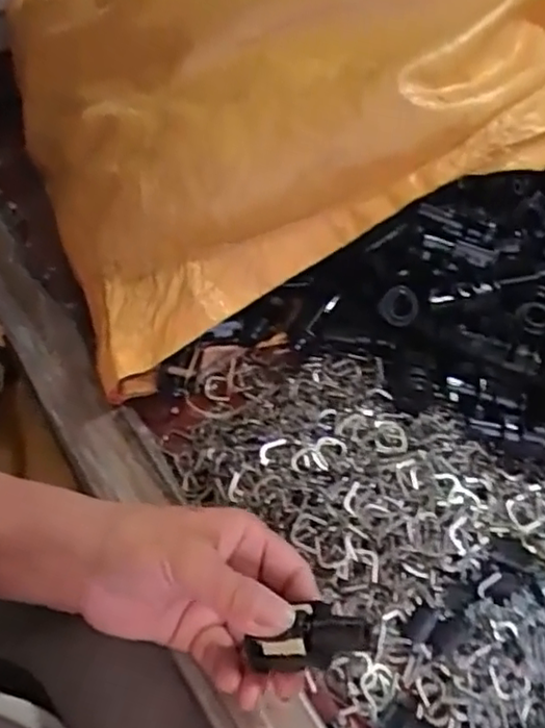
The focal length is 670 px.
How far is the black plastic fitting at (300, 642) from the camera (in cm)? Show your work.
Opposite edges: (242, 643), (373, 632)
Actual size ~ 5.6 cm
Size in pixels = sqrt((373 - 242)**2 + (643 - 632)**2) = 131 px
Depth = focal length * actual size / size in pixels = 670 * 5.6 / 131 = 28.6 cm
